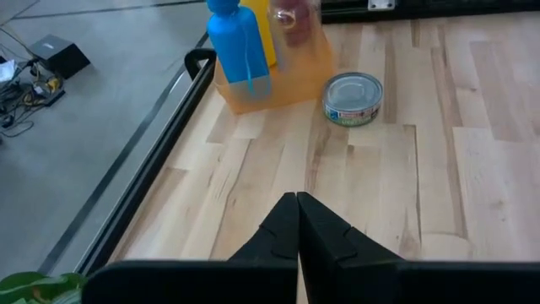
Please tell me the depth of pixel x=89, y=43 as seen from the camera. 116.8 in
Check which of pixel x=440, y=51 and pixel x=494, y=244 is farther from the camera. pixel x=440, y=51
Does pixel x=359, y=47 fall at a range of less than 30 in from the camera? Yes or no? yes
Please identify which of pixel x=217, y=181 and pixel x=150, y=46 is nearest the camera. pixel x=217, y=181
What's the camera depth reading for pixel x=470, y=207? 11.6 in
how far apart pixel x=470, y=207 and pixel x=150, y=46 115.5 in
